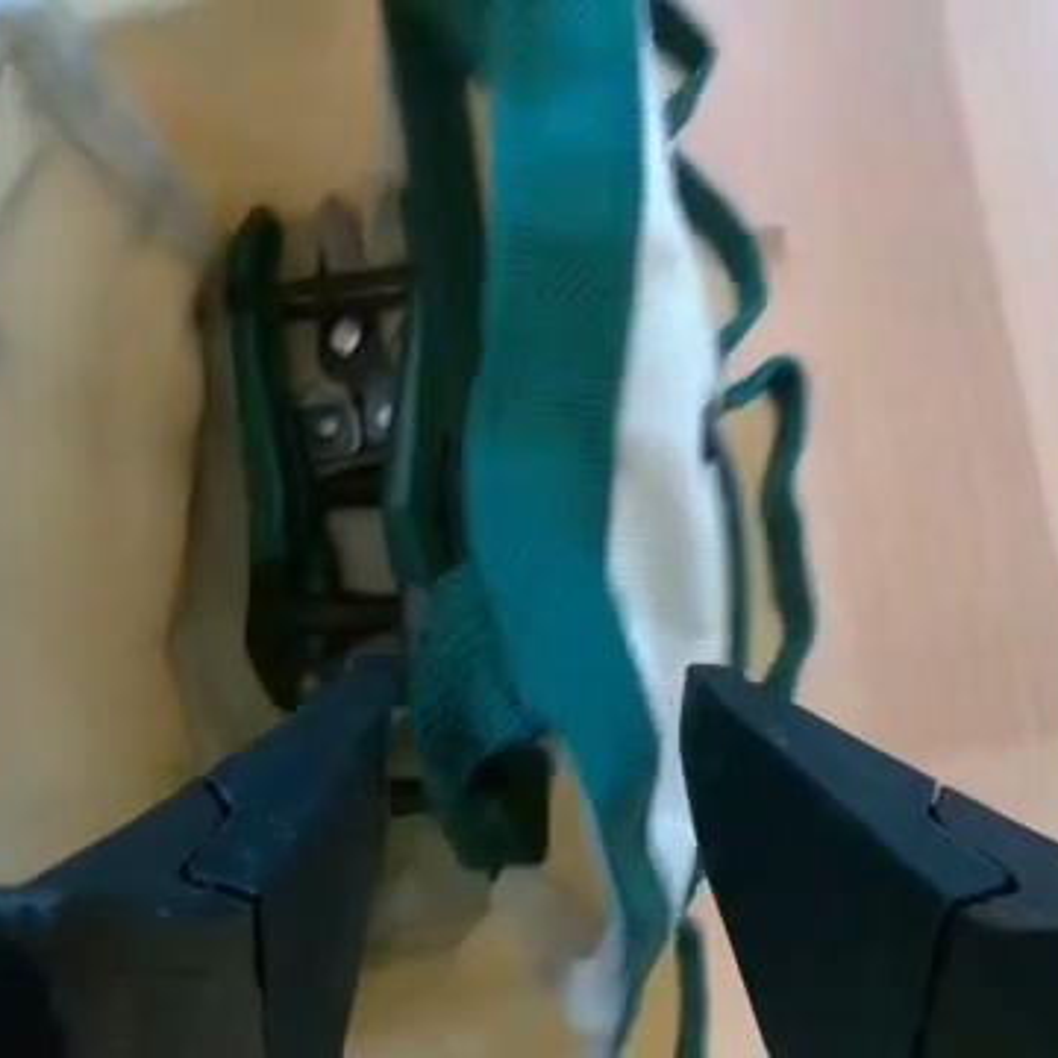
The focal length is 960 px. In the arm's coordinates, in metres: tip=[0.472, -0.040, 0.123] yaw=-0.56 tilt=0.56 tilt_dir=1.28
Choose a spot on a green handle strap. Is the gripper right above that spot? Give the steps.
Green handle strap: pixel (483, 739)
Going straight down, the gripper lands at: (535, 705)
Gap right in the picture ≈ -0.007 m
Gap up in the picture ≈ -0.004 m
Picture right, in the arm's axes = (cos(yaw), sin(yaw)) = (cos(-0.56), sin(-0.56)) = (0.847, -0.531)
Picture up, in the arm's axes = (-sin(yaw), cos(yaw)) = (0.531, 0.847)
Move = gap right × picture right + gap up × picture up = -0.007 × (0.847, -0.531) + (-0.004) × (0.531, 0.847) = (-0.008, 0.000) m
Goal = tip + move = (0.472, -0.040) + (-0.008, 0.000) = (0.464, -0.040) m
Distance to move = √((-0.008)² + 0.000²) = 0.008 m
Lined up (within 0.02 m)? 0.008 < 0.02, so yes
